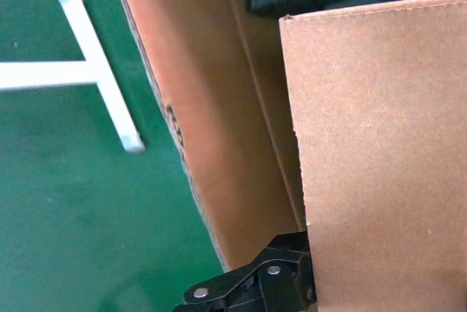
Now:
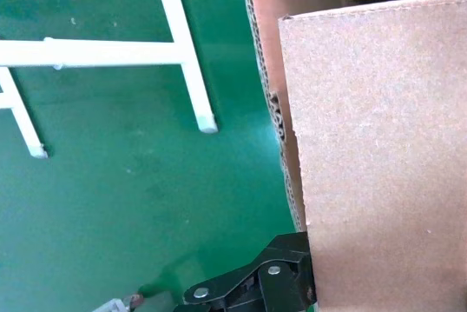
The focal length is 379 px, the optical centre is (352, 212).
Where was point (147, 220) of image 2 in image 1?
[77, 250]
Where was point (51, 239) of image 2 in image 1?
out of view
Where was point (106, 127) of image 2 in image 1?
[19, 155]
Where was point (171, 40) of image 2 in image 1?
[82, 58]
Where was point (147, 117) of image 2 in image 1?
[66, 142]
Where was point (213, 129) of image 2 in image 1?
[140, 148]
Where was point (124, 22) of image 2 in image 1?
[27, 42]
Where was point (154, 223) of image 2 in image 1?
[86, 253]
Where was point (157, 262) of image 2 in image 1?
[94, 294]
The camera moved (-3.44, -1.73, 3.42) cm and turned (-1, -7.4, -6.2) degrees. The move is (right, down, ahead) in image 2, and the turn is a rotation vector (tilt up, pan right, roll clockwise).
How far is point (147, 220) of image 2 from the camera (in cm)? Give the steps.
Match in image 1: (77, 250)
Lens distortion: small
Without the rotation = (77, 250) rotated by (1, 7.4, 6.2) degrees = (144, 216)
Shift in y = 216 − 220 = -4 px, too small to triangulate
Depth ≈ 174.5 cm
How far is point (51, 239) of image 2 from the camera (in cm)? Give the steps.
Match in image 1: out of view, so can't triangulate
Depth ≈ 208.3 cm
